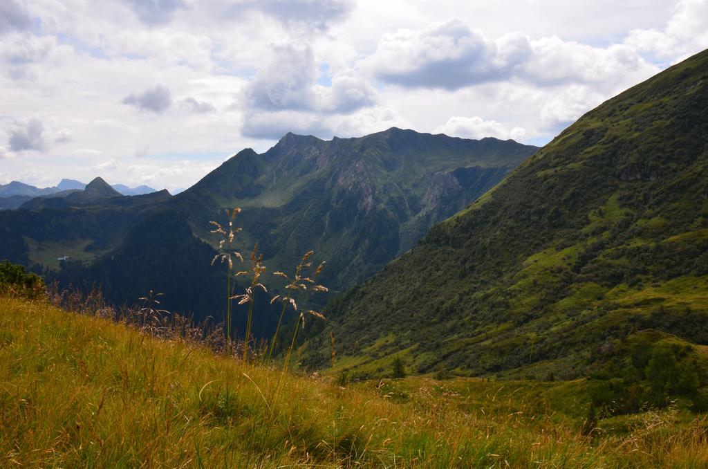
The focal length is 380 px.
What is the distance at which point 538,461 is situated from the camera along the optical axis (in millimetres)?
3342

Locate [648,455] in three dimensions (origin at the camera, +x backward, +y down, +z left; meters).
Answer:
(-3.86, 2.22, -2.96)

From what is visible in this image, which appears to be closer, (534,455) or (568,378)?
(534,455)

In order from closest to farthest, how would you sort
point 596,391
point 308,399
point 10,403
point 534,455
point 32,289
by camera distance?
point 10,403
point 534,455
point 308,399
point 32,289
point 596,391

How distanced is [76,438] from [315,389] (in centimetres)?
296

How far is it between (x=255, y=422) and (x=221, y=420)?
375 millimetres

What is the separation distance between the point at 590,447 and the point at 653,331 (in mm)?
73435

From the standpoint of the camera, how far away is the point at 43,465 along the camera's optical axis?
2.27 meters

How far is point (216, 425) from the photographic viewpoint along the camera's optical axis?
3438mm

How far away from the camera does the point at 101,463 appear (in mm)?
2367

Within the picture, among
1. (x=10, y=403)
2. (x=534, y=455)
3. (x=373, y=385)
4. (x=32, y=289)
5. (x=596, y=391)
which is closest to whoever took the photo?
(x=10, y=403)

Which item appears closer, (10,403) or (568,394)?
(10,403)

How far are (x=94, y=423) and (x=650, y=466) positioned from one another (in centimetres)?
500

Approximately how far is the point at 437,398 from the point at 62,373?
5.14m

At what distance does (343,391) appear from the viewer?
539 cm

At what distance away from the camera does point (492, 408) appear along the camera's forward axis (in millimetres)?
5176

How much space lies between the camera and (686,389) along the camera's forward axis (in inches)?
1437

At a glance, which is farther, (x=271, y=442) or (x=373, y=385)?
(x=373, y=385)

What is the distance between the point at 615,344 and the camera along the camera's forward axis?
2712 inches

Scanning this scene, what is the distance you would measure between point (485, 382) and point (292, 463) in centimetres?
6524

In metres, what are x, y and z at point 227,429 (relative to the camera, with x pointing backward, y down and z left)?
(-3.30, 1.68, 1.09)

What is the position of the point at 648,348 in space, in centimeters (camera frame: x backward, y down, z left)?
(-5281, 1563, -4053)

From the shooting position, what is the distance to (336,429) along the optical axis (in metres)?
3.63
